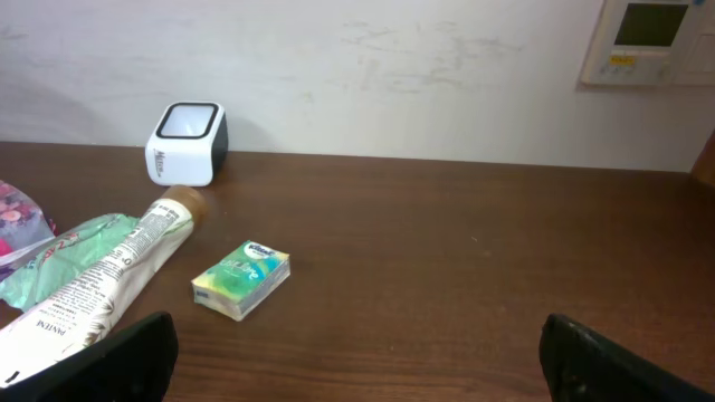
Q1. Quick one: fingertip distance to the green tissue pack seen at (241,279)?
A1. 24.1 centimetres

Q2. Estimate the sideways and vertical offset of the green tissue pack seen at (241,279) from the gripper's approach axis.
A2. 9.8 centimetres left, 12.2 centimetres down

